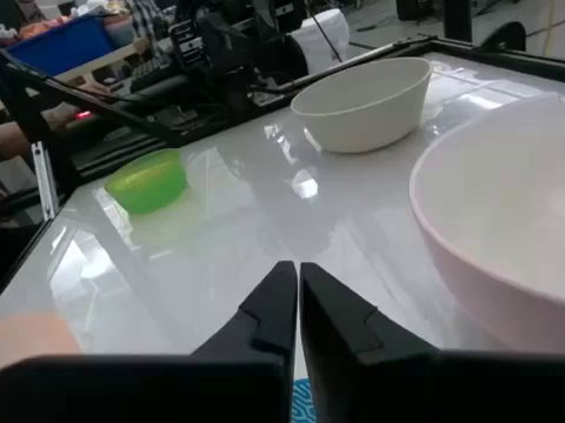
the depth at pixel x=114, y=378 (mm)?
33mm.
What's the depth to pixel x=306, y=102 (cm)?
53.5cm.
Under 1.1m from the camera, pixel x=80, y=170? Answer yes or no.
Yes.
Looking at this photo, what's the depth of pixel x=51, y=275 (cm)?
44.6cm.
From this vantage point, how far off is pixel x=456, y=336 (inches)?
8.7in.
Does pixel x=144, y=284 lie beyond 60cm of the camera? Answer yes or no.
No.
